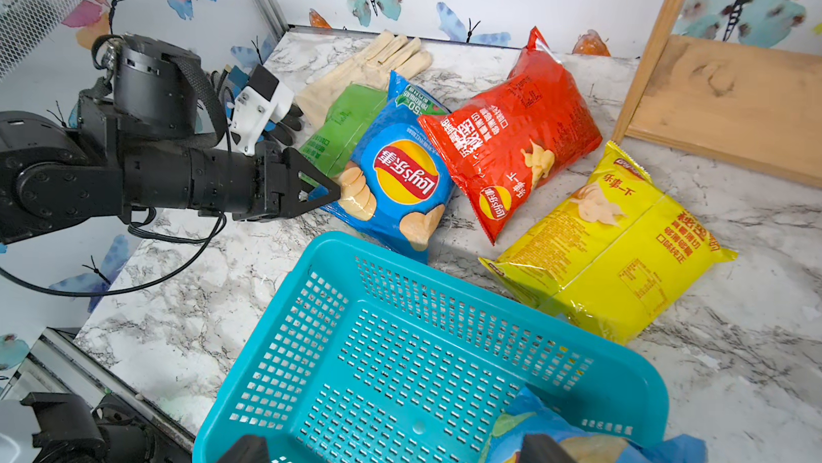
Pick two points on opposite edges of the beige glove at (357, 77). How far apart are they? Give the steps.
Actual size ≈ 24.4 cm
Edges: (302, 109), (420, 41)
Size in pixels = sqrt((420 - 302)^2 + (109 - 41)^2) = 136 px
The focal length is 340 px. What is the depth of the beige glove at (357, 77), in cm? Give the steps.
Depth = focal length * actual size / size in pixels = 340 * 24.4 / 136 = 61.0 cm
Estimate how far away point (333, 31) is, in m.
0.74
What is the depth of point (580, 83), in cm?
52.0
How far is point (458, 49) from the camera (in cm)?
61.1
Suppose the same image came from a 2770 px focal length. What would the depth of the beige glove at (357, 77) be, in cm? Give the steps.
Depth = focal length * actual size / size in pixels = 2770 * 24.4 / 136 = 497.0 cm
